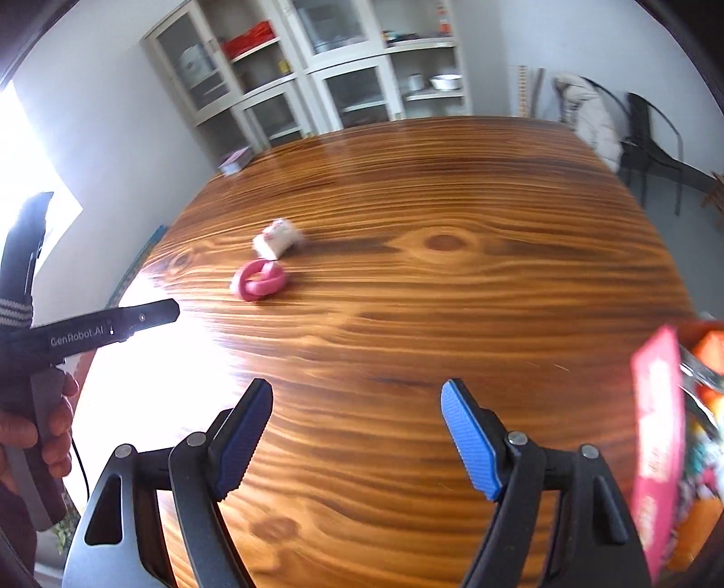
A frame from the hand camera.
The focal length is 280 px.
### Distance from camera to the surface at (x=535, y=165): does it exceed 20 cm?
Yep

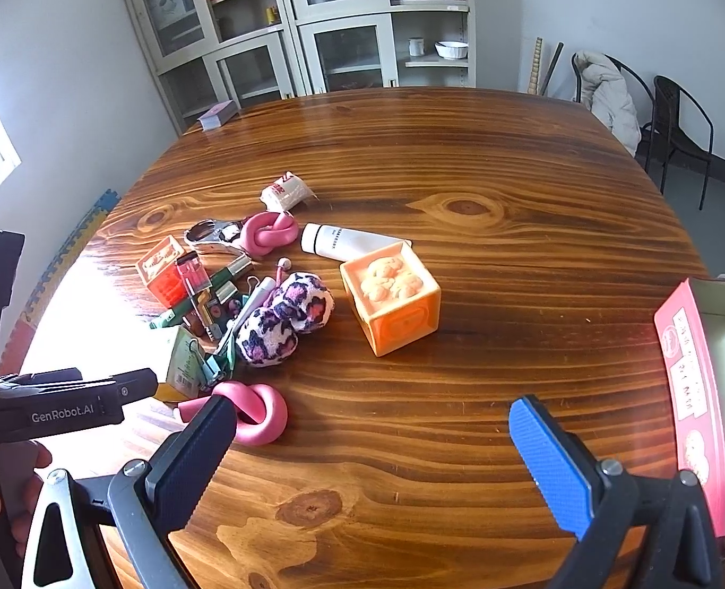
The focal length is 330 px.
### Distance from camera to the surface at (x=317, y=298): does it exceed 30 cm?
Nope

